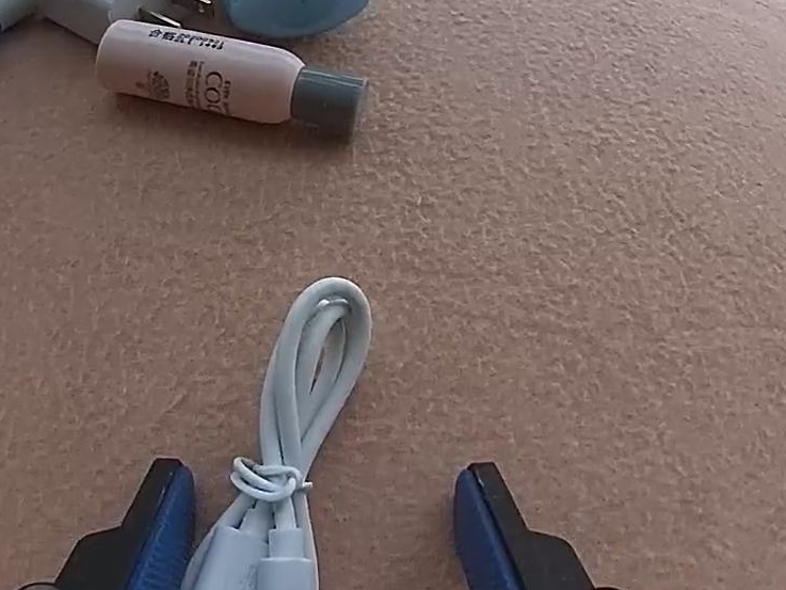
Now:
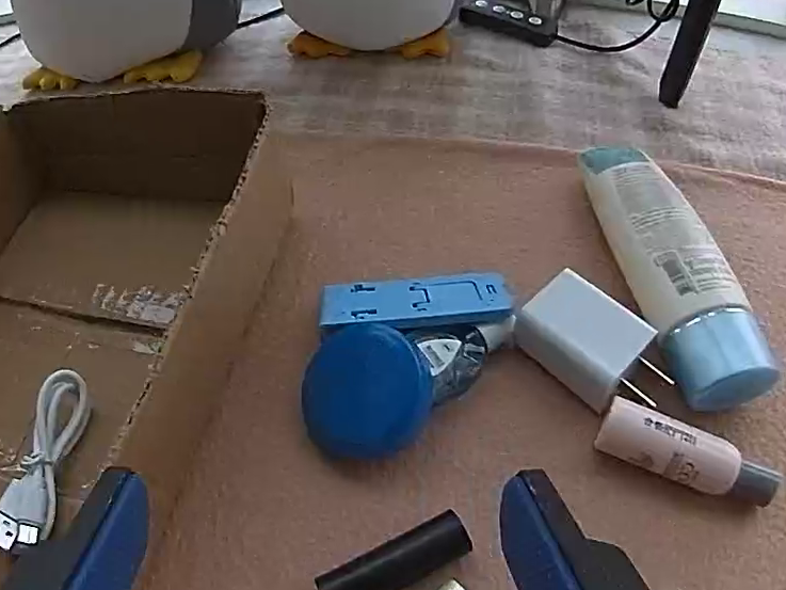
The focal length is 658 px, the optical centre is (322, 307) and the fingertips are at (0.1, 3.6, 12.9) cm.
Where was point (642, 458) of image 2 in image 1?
[154, 83]
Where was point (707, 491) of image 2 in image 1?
[259, 118]
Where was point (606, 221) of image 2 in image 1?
out of view
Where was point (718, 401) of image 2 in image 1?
[279, 18]
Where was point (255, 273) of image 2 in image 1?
out of view
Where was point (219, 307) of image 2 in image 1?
out of view
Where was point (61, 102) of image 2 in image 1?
out of view
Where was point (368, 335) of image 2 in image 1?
out of view
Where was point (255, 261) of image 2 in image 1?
out of view
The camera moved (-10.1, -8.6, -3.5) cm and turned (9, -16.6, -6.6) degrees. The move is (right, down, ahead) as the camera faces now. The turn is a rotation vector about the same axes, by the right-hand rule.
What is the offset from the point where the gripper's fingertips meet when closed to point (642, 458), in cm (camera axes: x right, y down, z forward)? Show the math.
In image 1: (154, 83)
Lens distortion: too large to triangulate
Depth ~ 20.5 cm
Right of the camera ~ 11.1 cm
Down from the camera ~ 5.3 cm
From the fingertips = (right, down, depth) - fingertips = (11.1, 5.3, 20.5) - (0.1, 3.6, 12.9) = (11.0, 1.7, 7.6) cm
Would the fingertips close on that exact spot? no
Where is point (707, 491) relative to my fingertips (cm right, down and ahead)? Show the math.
In image 1: (259, 118)
Lens distortion: too large to triangulate
Depth ~ 19.6 cm
Right of the camera ~ 13.5 cm
Down from the camera ~ 6.5 cm
From the fingertips = (right, down, depth) - fingertips = (13.5, 6.5, 19.6) - (0.1, 3.6, 12.9) = (13.4, 2.9, 6.7) cm
Would the fingertips close on that exact spot? no
